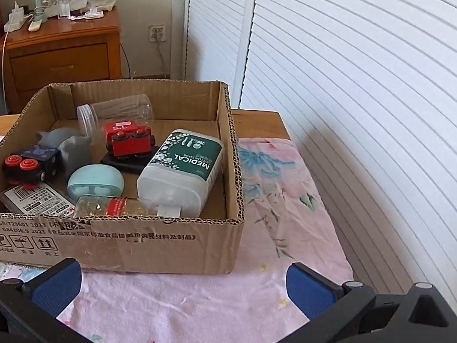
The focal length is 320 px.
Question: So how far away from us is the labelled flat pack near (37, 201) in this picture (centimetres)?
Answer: It's roughly 29.8 centimetres from the lens.

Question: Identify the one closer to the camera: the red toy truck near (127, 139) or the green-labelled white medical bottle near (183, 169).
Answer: Going with the green-labelled white medical bottle.

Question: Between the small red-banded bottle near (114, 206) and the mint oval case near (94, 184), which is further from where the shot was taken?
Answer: The mint oval case is more distant.

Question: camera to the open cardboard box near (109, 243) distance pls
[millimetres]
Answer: 247 millimetres, roughly.

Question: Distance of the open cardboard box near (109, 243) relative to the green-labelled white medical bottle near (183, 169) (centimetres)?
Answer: Straight line: 9.6 centimetres.

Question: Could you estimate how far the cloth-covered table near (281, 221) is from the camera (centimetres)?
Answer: Estimated at 33.0 centimetres.

